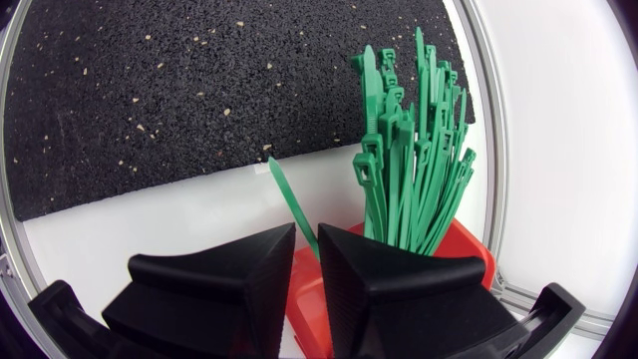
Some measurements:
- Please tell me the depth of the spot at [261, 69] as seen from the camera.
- Maybe 15.2cm.
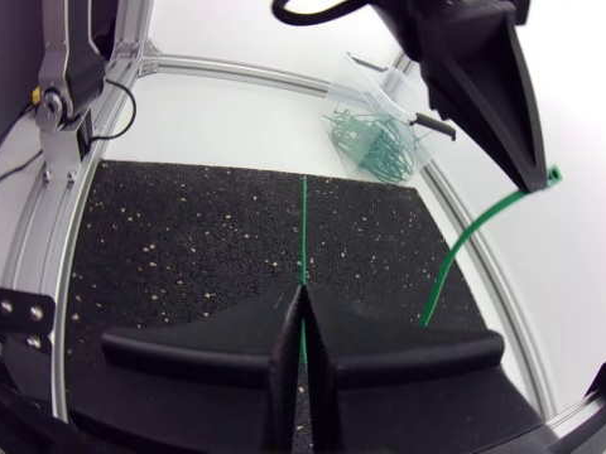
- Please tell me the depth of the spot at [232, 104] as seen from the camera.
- Maybe 56.0cm.
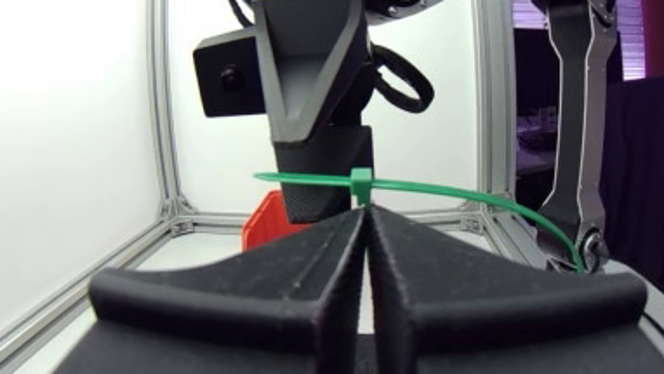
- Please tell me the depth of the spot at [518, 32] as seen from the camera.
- Maybe 158.5cm.
